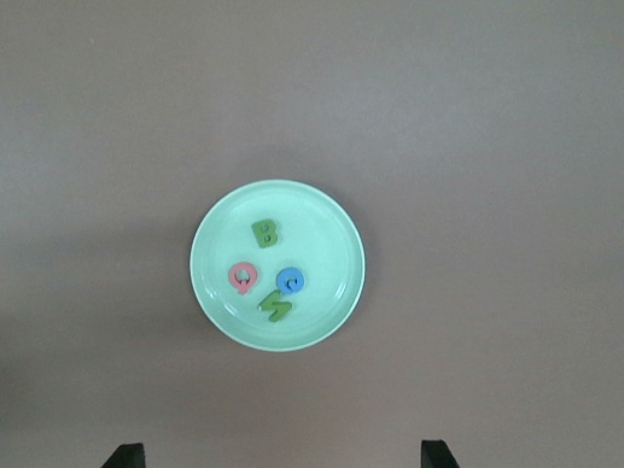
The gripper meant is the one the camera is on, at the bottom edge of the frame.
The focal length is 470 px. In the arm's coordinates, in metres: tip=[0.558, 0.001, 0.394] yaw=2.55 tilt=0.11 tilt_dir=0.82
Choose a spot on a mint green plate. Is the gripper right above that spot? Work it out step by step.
Mint green plate: pixel (304, 233)
Where the gripper would land: (307, 255)
Offset right in the picture ≈ -0.002 m
Offset up in the picture ≈ 0.026 m
Picture right, in the arm's axes = (cos(yaw), sin(yaw)) = (cos(2.55), sin(2.55)) = (-0.830, 0.558)
Picture up, in the arm's axes = (-sin(yaw), cos(yaw)) = (-0.558, -0.830)
Move = offset right × picture right + offset up × picture up = -0.002 × (-0.830, 0.558) + 0.026 × (-0.558, -0.830) = (-0.013, -0.023) m
Goal = tip + move = (0.558, 0.001) + (-0.013, -0.023) = (0.545, -0.022) m
Length of the move = √((-0.013)² + (-0.023)²) = 0.026 m
Lined up (within 0.02 m)? 0.026 ≥ 0.02, so no
